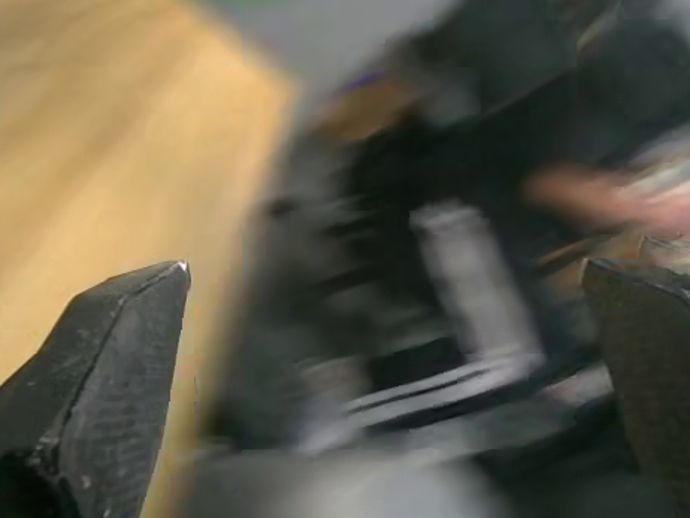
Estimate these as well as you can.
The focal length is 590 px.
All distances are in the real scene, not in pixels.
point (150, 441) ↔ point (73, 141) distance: 294 mm
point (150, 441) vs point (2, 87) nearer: point (150, 441)
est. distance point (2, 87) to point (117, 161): 72 mm
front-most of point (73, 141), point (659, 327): point (659, 327)
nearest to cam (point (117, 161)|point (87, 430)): point (87, 430)
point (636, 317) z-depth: 87 mm
